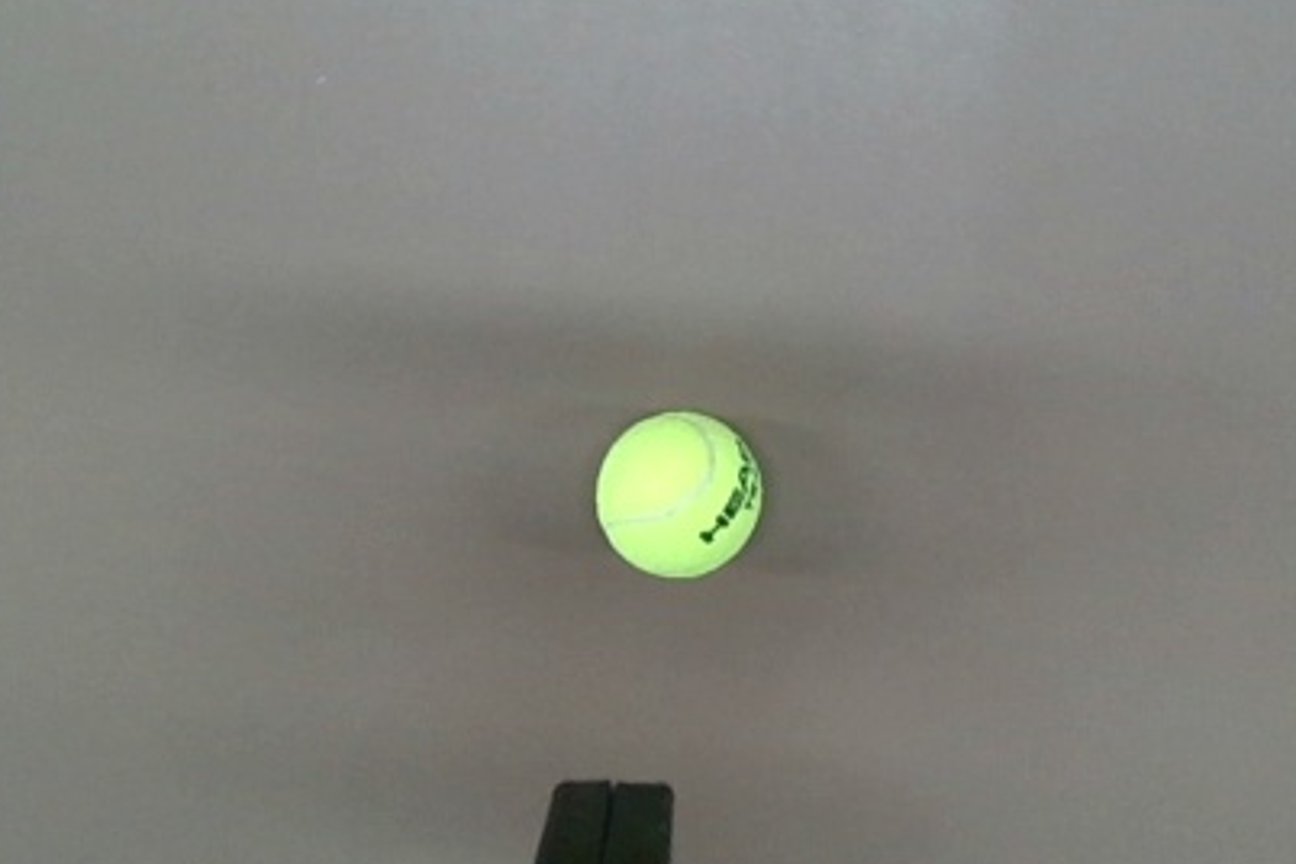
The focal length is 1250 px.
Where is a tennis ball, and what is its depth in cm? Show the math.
Pixel: (681, 478)
Edge pixels: (598, 496), (762, 496)
Apparent span = 762 − 598 = 164 px
Actual span ≈ 6.3 cm
Depth = focal length × actual span ÷ apparent span = 1250 × 6.3 ÷ 164 = 48.0 cm
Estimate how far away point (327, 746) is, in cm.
56.4
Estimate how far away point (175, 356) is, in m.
0.53
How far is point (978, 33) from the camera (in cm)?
48.5
